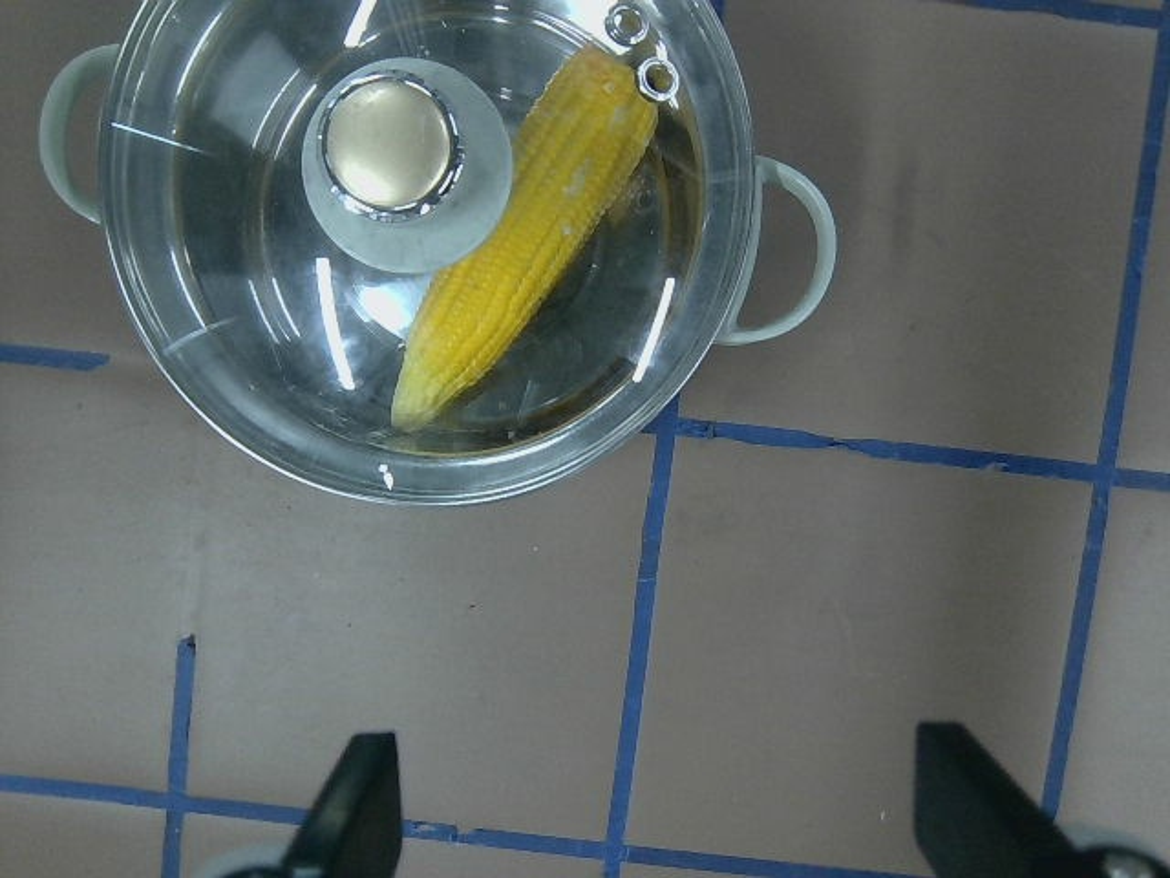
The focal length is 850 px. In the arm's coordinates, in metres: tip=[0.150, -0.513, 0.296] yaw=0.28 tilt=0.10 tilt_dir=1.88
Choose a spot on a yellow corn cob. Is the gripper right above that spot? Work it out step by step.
Yellow corn cob: at (582, 138)
Going straight down, the gripper lands at: (615, 541)
Error right in the picture ≈ -0.013 m
Error up in the picture ≈ 0.181 m
Picture right, in the arm's axes = (cos(yaw), sin(yaw)) = (cos(0.28), sin(0.28)) = (0.961, 0.276)
Picture up, in the arm's axes = (-sin(yaw), cos(yaw)) = (-0.276, 0.961)
Move = error right · picture right + error up · picture up = -0.013 · (0.961, 0.276) + 0.181 · (-0.276, 0.961) = (-0.062, 0.170) m
Target = tip + move = (0.150, -0.513) + (-0.062, 0.170) = (0.088, -0.343) m
Distance to move = √((-0.062)² + 0.170²) = 0.181 m
Lined up (within 0.02 m)? 0.181 ≥ 0.02, so no
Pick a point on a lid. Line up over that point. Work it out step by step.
Lid: at (428, 238)
Going straight down, the gripper lands at: (615, 541)
Error right in the picture ≈ -0.062 m
Error up in the picture ≈ 0.123 m
Picture right, in the arm's axes = (cos(yaw), sin(yaw)) = (cos(0.28), sin(0.28)) = (0.961, 0.276)
Picture up, in the arm's axes = (-sin(yaw), cos(yaw)) = (-0.276, 0.961)
Move = error right · picture right + error up · picture up = -0.062 · (0.961, 0.276) + 0.123 · (-0.276, 0.961) = (-0.094, 0.101) m
Target = tip + move = (0.150, -0.513) + (-0.094, 0.101) = (0.056, -0.412) m
Distance to move = √((-0.094)² + 0.101²) = 0.138 m
Already lined up (within 0.02 m)? 0.138 ≥ 0.02, so no
